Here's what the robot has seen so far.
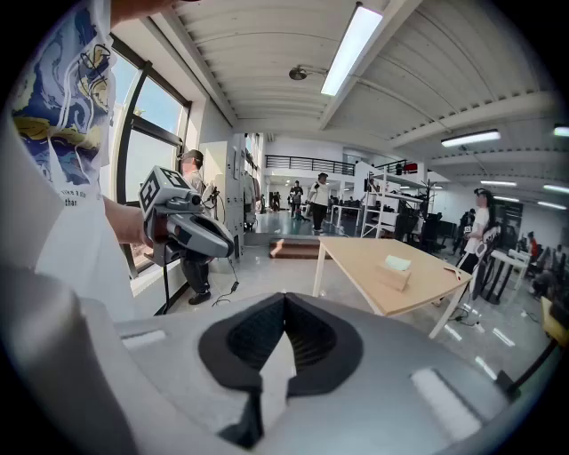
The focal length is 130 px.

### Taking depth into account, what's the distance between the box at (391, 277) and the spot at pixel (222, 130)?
Roughly 3.0 meters in a straight line.

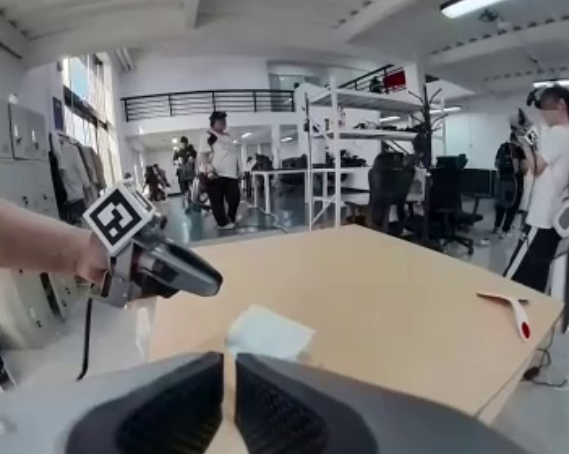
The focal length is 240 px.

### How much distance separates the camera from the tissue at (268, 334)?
Its depth is about 0.3 meters.

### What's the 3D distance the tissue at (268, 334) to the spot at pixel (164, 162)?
It's about 5.3 meters.

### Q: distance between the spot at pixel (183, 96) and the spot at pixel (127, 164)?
It comes to 1.9 meters.

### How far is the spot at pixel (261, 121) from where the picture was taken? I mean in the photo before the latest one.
The depth is 2.4 meters.

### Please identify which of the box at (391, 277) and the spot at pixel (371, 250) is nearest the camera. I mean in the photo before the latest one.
The closer one is the box at (391, 277).

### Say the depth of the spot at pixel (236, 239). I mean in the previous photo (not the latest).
Estimated at 2.1 meters.

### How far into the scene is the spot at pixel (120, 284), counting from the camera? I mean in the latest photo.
Around 0.3 meters.

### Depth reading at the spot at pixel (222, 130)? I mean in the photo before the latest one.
It's about 2.0 meters away.

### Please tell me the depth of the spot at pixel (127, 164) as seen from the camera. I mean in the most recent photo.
It's 4.4 meters away.

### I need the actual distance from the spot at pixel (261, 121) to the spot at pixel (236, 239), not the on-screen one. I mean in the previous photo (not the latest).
About 2.5 meters.

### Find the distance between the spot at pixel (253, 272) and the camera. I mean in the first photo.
1.9 meters, roughly.

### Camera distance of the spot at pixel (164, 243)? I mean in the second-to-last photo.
The camera is 0.2 meters from the spot at pixel (164, 243).

